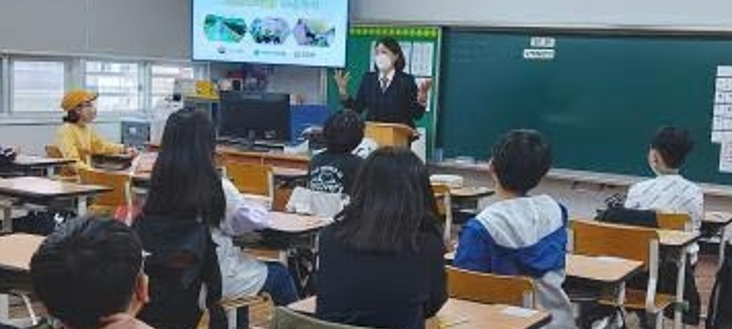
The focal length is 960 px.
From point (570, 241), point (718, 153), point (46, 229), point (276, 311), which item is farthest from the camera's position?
point (718, 153)

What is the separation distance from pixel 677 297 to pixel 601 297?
3.18 feet

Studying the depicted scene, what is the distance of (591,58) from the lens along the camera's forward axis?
799 cm

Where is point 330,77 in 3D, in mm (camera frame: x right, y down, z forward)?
(-348, -845, 9292)

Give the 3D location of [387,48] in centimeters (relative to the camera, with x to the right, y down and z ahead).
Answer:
(16, -83, 689)

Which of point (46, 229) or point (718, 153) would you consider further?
point (718, 153)

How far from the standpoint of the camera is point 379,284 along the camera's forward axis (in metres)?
2.45

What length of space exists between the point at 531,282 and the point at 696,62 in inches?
210

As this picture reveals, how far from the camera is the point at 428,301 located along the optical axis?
2515mm

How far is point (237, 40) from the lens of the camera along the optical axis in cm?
896

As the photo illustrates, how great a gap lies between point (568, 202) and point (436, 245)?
19.9 ft

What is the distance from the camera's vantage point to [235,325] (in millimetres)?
3669

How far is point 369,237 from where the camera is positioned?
2456 mm

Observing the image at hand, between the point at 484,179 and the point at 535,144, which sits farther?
the point at 484,179

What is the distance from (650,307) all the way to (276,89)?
20.5ft

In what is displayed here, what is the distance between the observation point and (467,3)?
8673mm

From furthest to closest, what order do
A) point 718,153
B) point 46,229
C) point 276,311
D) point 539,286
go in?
point 718,153
point 46,229
point 539,286
point 276,311

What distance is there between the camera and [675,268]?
14.4 ft

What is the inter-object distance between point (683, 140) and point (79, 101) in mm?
3934

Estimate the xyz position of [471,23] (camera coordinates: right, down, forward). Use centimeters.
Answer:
(94, -124, 847)

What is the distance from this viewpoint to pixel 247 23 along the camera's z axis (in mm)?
8952

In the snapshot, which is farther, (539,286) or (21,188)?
(21,188)

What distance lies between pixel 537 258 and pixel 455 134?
5619mm
